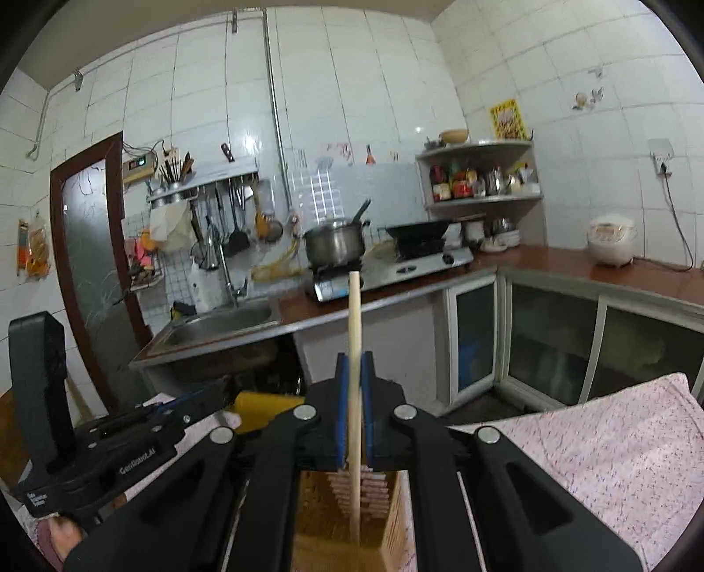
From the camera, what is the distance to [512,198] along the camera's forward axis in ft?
4.051

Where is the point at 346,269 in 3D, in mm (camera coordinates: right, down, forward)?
(-27, -75, 1061)

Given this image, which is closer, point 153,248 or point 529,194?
point 153,248

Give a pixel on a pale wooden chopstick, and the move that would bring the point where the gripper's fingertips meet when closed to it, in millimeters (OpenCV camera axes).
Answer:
[354, 352], offset (0, -7, -6)

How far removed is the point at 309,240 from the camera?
1074 mm

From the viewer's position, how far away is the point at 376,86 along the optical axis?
1368mm

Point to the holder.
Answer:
(343, 506)

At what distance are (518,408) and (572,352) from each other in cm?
47.1

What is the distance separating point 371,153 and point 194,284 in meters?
1.201

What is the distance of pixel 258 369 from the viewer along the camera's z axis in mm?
914

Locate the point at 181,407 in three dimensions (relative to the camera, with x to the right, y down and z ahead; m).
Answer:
(-0.117, 0.081, 0.145)

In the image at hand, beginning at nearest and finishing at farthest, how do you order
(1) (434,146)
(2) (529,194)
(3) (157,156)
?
(3) (157,156) < (2) (529,194) < (1) (434,146)

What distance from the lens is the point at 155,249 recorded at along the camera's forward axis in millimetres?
1110

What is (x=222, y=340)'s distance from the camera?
2.535ft

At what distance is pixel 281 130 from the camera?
1.239 meters

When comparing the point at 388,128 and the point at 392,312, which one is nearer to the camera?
the point at 392,312

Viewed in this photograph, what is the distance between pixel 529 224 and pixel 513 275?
0.656m

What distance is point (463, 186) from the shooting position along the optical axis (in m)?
1.380

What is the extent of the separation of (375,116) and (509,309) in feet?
4.330
